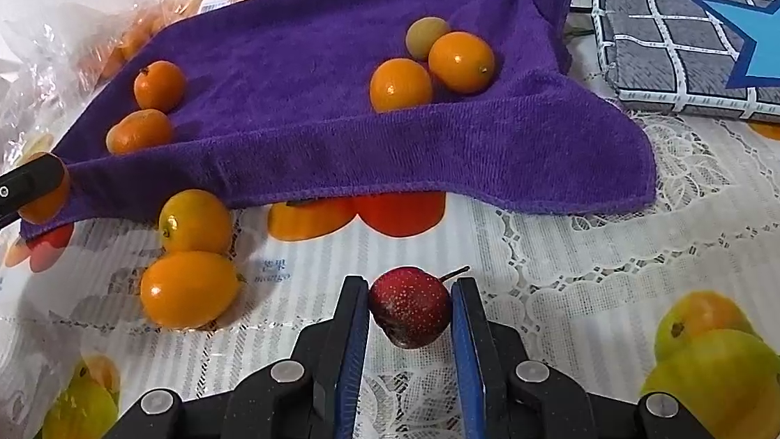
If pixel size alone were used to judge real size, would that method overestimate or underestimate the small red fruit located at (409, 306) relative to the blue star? overestimate
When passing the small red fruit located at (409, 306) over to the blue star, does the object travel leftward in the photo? no
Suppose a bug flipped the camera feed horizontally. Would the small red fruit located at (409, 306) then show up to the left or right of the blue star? right
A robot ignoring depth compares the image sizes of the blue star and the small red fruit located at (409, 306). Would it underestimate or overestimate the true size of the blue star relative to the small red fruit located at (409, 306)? underestimate
